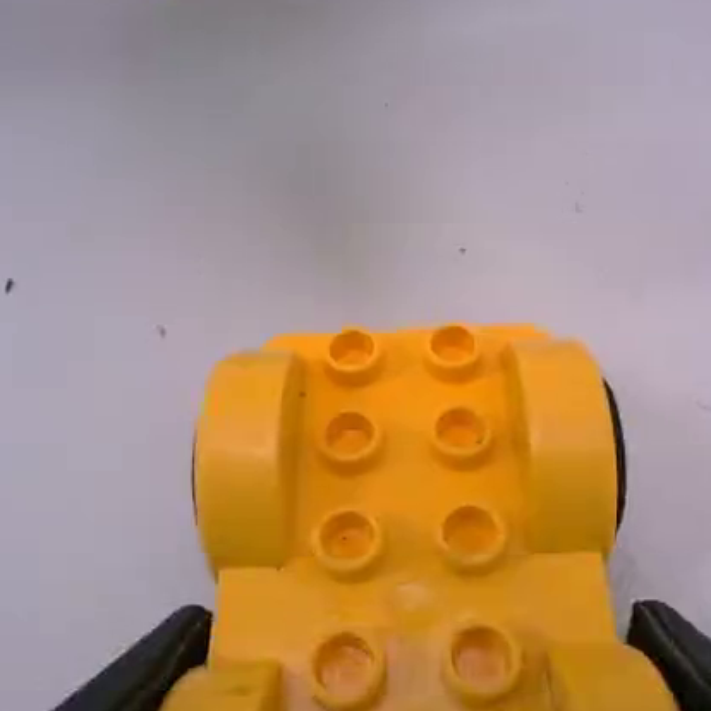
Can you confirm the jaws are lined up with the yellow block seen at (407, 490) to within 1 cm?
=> no
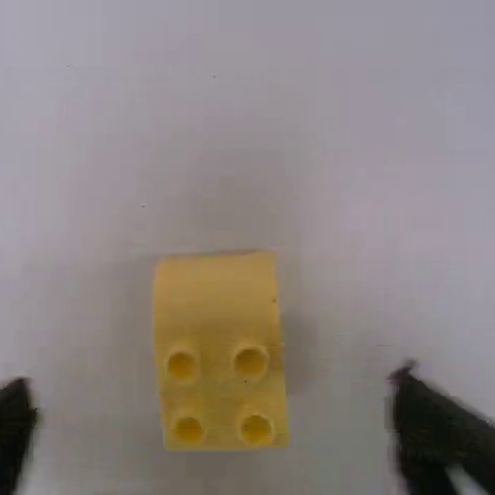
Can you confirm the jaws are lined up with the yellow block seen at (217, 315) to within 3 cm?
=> yes
